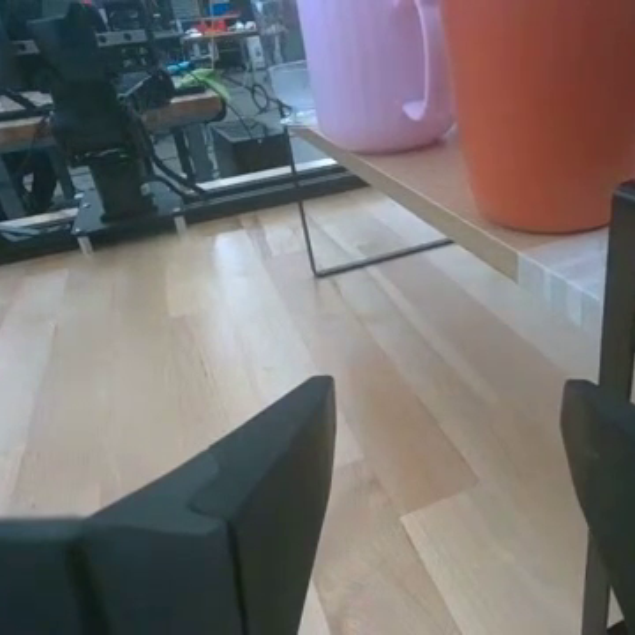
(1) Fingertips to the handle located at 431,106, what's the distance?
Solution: 200 mm, roughly.
